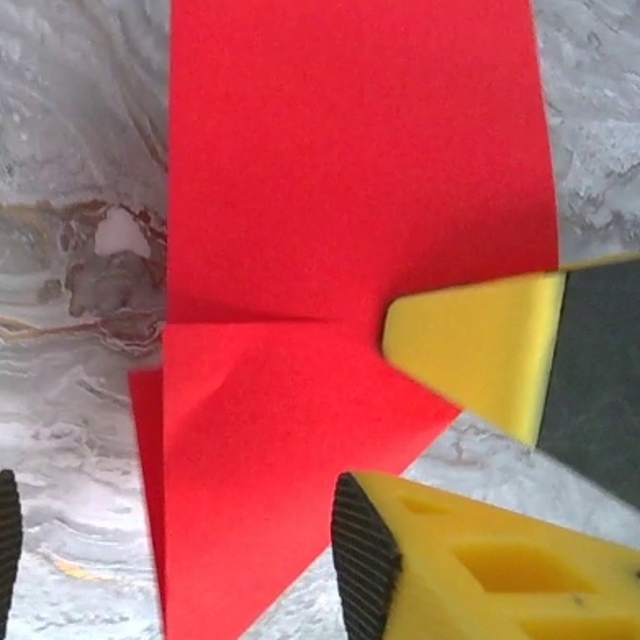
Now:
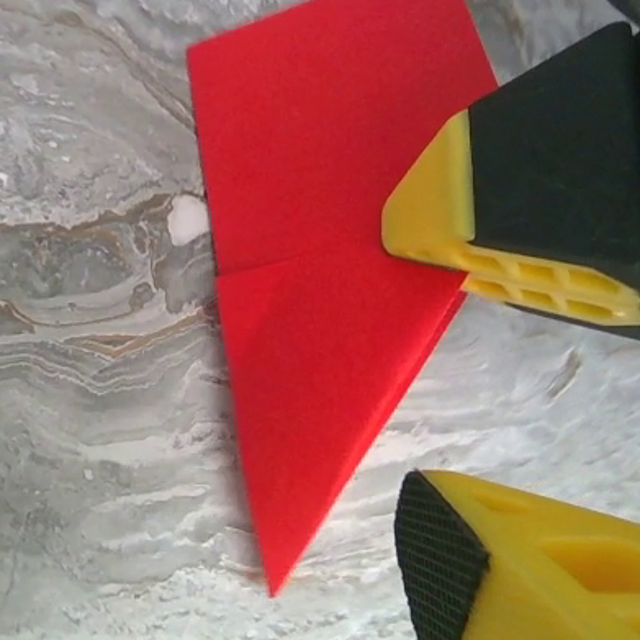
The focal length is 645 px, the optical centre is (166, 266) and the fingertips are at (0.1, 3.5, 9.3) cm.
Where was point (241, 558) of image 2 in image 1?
[59, 550]
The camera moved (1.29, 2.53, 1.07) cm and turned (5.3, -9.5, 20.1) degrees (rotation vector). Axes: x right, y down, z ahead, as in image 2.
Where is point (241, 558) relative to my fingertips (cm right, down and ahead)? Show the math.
In image 1: (59, 550)
Lens distortion: small
Without the rotation = (59, 550) rotated by (-5.3, 9.5, -20.1) degrees = (282, 625)
Disparity in y = 625 − 558 = 67 px
Pixels from centre = 625 − 266 = 359 px
Depth = (focal length × move down − pixels from centre × move ahead) / disparity = (645 × 2.53 − 359 × 1.07) / 67 = (1631.85 − 384.13) / 67 = 1247.72 / 67 = 18.6 cm
Right of the camera = (x − centre x) × depth / focal length = (241 − 166) × 18.6 / 645 = 2.2 cm
Down from the camera = (y − centre y) × depth / focal length = (558 − 266) × 18.6 / 645 = 8.4 cm
Offset = (right, down, depth) − fingertips = (2.2, 8.4, 18.6) − (0.1, 3.5, 9.3) = (2.1, 4.9, 9.3) cm
Would closing now pinch that exact spot? no
